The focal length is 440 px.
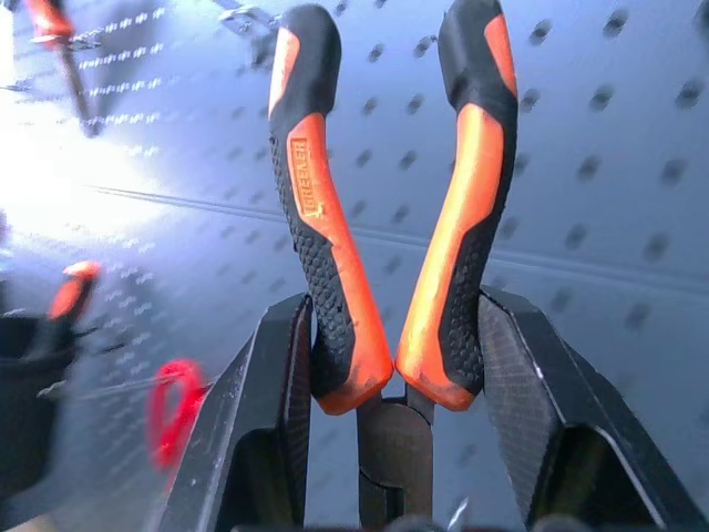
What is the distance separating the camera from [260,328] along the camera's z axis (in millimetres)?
80

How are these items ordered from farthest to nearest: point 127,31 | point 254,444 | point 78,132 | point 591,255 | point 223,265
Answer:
point 78,132
point 127,31
point 223,265
point 591,255
point 254,444

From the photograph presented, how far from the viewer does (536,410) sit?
2.54 inches

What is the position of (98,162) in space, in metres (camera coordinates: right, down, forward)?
(-0.202, -0.083, 0.347)

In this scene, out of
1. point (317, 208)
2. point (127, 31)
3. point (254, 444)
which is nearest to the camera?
point (254, 444)

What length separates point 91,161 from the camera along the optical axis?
353mm

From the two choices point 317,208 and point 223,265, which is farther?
point 223,265

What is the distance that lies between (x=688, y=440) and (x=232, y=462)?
13.6cm

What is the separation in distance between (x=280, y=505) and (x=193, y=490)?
1.5 centimetres

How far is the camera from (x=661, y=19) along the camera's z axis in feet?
0.42

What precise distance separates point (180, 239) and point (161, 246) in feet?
0.08

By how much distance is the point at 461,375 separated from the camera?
8.3 cm

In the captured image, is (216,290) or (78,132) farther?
(78,132)

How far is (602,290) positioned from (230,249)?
184mm

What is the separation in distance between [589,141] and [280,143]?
108mm

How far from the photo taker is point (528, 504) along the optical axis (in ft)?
0.22

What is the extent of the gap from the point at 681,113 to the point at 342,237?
0.12 metres

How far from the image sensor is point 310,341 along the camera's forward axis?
88mm

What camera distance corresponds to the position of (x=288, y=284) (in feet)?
0.72

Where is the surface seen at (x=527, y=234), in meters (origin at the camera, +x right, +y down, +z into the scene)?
(0.062, -0.011, 0.151)

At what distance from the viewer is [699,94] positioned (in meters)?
0.12

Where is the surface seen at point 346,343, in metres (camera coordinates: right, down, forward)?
(-0.001, 0.014, 0.081)

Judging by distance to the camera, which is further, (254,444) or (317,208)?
(317,208)
